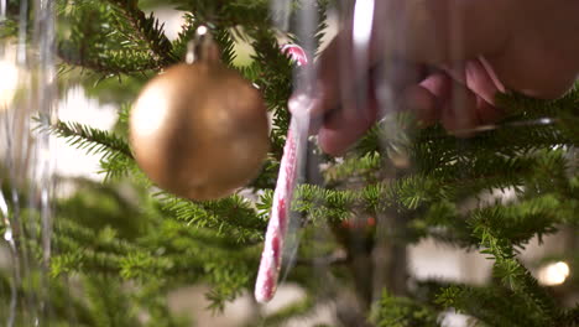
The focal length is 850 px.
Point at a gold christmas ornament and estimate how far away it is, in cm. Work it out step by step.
Location: (199, 128)
Opposite edges: (198, 45), (202, 200)
Apparent span = sqrt((202 - 198)^2 + (200 - 45)^2) = 155 px
True span: about 6.4 cm
Distance from the camera = focal length * true span / apparent span = 850 * 6.4 / 155 = 35.1 cm
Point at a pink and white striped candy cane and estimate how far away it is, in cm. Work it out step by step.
Location: (285, 188)
Opposite edges: (265, 300), (304, 52)
Apparent span = sqrt((304 - 265)^2 + (300 - 52)^2) = 251 px
True span: about 11.8 cm
Distance from the camera = focal length * true span / apparent span = 850 * 11.8 / 251 = 40.0 cm
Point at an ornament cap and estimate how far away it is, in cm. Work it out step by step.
Location: (203, 47)
Opposite edges: (199, 26), (205, 62)
Apparent span = sqrt((205 - 199)^2 + (62 - 26)^2) = 36 px
True span: about 1.6 cm
Distance from the camera = focal length * true span / apparent span = 850 * 1.6 / 36 = 37.8 cm
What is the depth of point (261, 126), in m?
0.365
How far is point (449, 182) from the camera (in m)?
0.438
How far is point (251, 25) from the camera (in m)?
0.370
